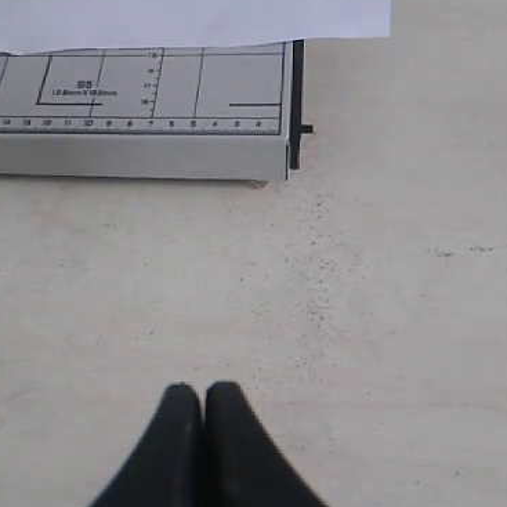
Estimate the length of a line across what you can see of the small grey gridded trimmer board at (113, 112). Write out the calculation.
True span ≈ 6.3 cm
Endpoints: (113, 50), (113, 176)
Span in the image = 176 - 50 = 126 px
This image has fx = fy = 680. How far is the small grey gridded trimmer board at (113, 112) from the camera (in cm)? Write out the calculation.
Depth = focal length × true span / span in the image = 680 × 6.3 / 126 = 34.0 cm
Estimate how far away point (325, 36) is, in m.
0.329
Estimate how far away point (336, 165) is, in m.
0.340
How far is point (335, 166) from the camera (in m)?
0.339
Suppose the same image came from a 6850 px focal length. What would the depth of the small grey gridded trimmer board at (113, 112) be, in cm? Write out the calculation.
Depth = focal length × true span / span in the image = 6850 × 6.3 / 126 = 342.5 cm
